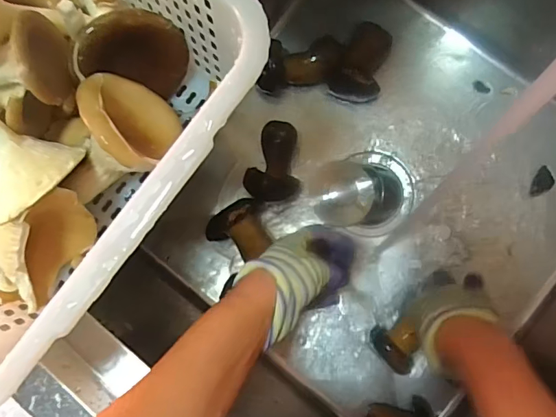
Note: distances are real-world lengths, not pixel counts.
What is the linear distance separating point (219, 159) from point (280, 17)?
21.2cm

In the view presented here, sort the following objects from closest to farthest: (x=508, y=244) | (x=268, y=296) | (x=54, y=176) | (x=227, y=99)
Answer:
1. (x=227, y=99)
2. (x=54, y=176)
3. (x=268, y=296)
4. (x=508, y=244)

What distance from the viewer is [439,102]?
600mm

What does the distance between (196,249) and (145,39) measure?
351 millimetres

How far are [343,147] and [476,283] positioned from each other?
0.766 ft

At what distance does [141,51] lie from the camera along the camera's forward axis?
1.070 feet

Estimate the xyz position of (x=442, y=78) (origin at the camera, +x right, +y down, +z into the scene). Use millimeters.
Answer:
(212, -168, 599)

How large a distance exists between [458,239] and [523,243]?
79mm

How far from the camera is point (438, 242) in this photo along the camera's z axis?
0.593 meters

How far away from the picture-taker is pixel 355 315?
1.959ft

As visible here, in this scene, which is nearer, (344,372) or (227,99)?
(227,99)

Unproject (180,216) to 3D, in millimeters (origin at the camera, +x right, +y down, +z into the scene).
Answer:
(-132, 11, 625)

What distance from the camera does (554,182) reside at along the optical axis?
1.897 ft

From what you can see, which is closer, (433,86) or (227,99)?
(227,99)

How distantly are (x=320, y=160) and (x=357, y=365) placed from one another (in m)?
0.269

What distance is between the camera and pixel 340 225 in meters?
0.610

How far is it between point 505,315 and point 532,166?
0.190 metres

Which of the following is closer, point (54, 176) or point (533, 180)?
point (54, 176)

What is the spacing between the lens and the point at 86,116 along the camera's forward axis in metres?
0.294

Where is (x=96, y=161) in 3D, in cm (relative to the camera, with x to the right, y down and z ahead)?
(-13.1, -3.4, 33.5)

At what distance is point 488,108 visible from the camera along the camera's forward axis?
0.594 m

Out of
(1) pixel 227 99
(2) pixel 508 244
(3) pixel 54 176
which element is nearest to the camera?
(1) pixel 227 99

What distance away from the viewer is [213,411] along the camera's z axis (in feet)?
1.052
